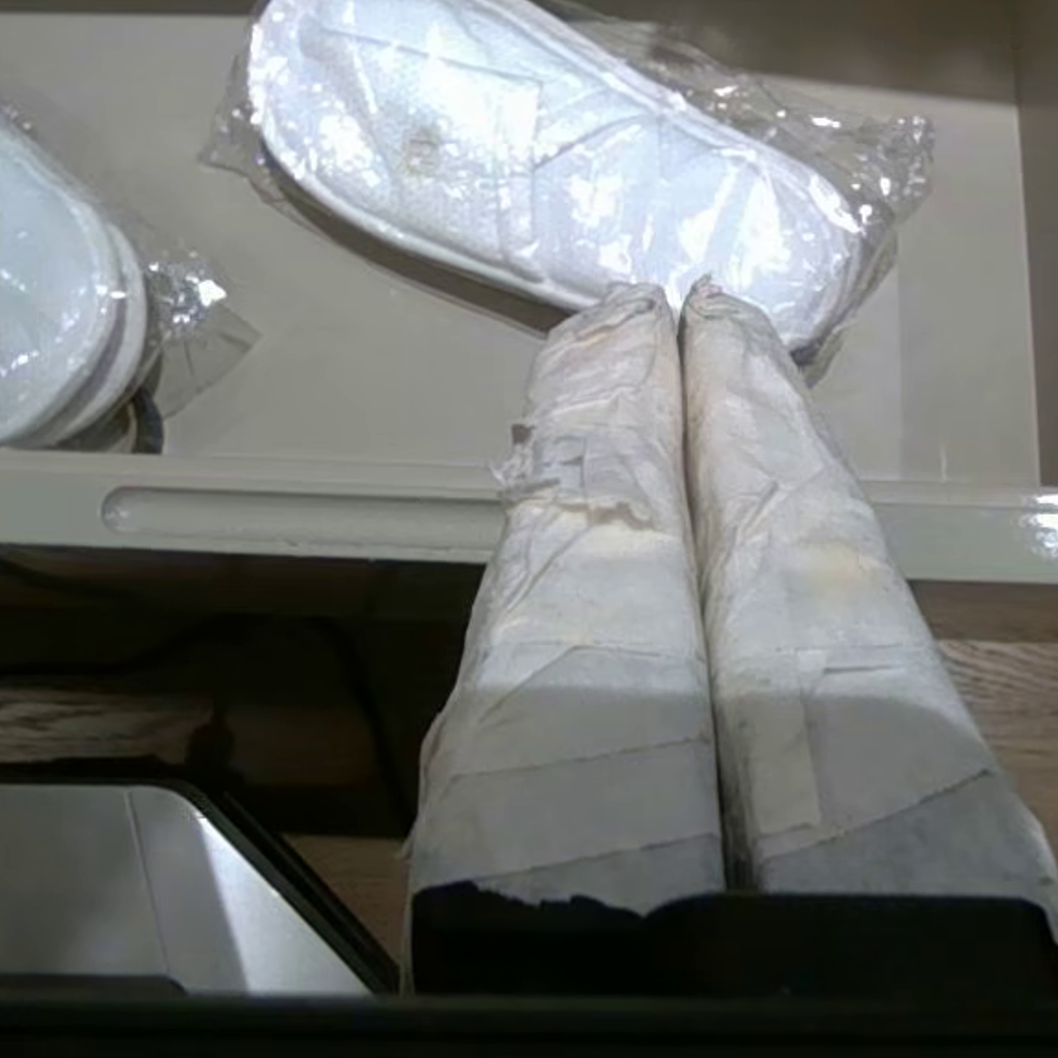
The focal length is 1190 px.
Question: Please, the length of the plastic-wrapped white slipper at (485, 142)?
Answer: 279 millimetres

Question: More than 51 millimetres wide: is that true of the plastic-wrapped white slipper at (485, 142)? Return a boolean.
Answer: True

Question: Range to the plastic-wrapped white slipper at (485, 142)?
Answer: 485 millimetres

